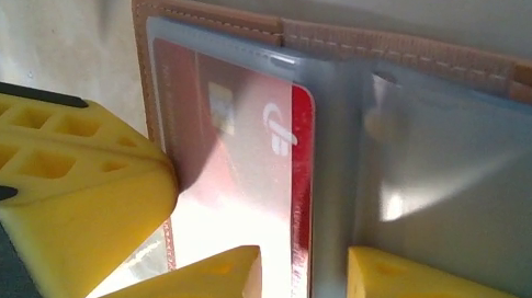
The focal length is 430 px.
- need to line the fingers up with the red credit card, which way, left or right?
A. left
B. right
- A
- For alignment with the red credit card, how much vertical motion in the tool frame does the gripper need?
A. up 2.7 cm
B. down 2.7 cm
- A
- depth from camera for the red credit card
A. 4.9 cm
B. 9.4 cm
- B
